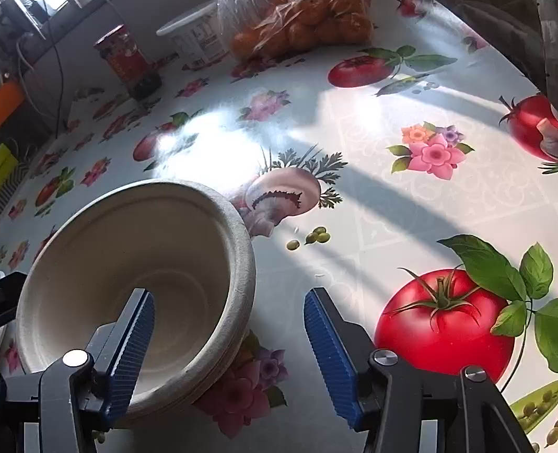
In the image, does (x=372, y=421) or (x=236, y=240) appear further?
(x=236, y=240)

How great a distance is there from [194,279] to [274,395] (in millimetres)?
80

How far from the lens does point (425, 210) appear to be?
0.560 feet

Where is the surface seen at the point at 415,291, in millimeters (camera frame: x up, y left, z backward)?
(-32, -68, -147)

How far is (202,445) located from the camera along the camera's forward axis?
132 millimetres

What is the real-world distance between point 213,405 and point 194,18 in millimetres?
481

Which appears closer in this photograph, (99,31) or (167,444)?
(167,444)

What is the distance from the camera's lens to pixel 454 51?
245 mm

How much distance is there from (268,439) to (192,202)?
4.96 inches

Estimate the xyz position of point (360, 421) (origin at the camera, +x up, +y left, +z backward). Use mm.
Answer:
(-48, -22, -68)

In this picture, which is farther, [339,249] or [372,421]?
[339,249]

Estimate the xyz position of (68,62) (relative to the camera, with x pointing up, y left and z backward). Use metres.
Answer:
(0.397, 0.492, -0.577)

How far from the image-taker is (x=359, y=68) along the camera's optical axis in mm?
288

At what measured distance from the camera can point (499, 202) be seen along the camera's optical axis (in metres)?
0.152

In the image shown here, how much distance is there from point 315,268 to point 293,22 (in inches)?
12.24

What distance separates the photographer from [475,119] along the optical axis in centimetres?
19.3

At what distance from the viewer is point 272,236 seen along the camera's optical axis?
0.202 m

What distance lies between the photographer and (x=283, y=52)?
369mm

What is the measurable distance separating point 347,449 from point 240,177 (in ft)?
0.666

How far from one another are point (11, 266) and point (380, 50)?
21.51 inches

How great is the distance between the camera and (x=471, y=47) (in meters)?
0.233

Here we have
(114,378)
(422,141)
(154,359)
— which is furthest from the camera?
(422,141)

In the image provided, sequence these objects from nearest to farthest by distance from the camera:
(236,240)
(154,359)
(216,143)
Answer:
(236,240)
(154,359)
(216,143)
